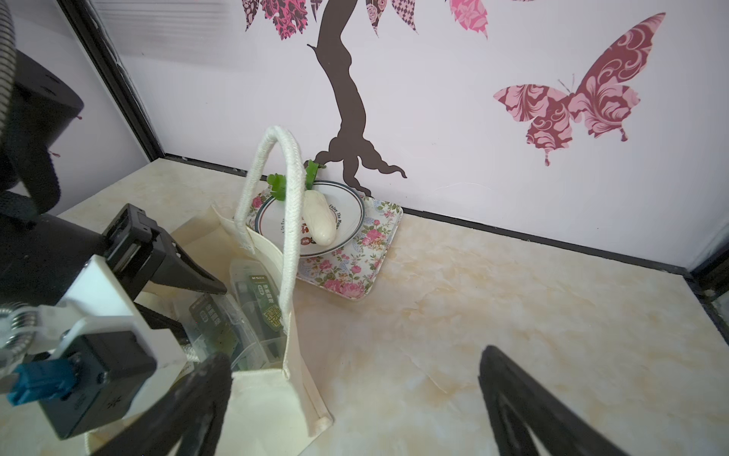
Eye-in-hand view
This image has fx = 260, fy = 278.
(1) Are my fingertips within 17 cm of the floral tray at pixel (343, 271)? True or false?
Solution: False
(2) Robot, how far are your fingertips from the white radish at pixel (320, 219)?
Solution: Close to 34.3 cm.
(3) Compute the lateral displacement of the rimmed plate at pixel (345, 203) from the center of the fingertips.
Solution: Should be 2.3 cm left.
(4) What forward distance along the gripper's axis separates the fingertips from the rimmed plate at pixel (345, 203)?
Solution: About 40.2 cm.
